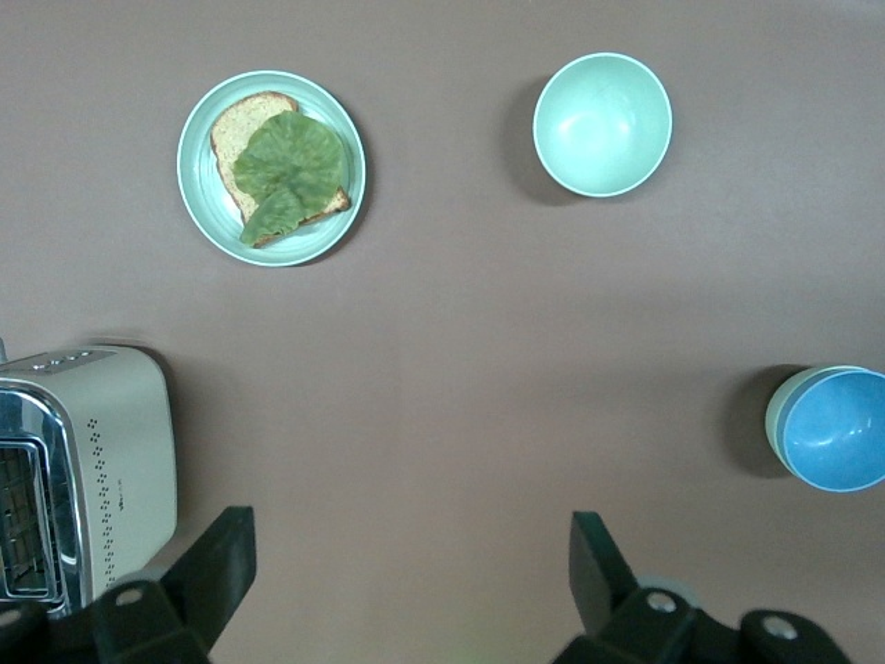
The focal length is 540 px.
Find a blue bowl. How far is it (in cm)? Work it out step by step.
Location: (838, 432)
Edge pixels: (824, 367), (824, 490)
Apparent size = 490 - 367 = 123 px
True size ≈ 13.2 cm
Distance from the camera = focal length · true size / apparent size = 540 · 13.2 / 123 = 58.0 cm
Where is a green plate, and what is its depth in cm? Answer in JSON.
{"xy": [194, 181], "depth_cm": 56.8}
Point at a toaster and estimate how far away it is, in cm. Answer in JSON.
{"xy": [97, 457], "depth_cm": 48.6}
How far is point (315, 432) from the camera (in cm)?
63.0
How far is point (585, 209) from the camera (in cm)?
58.4
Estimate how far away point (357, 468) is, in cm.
63.7
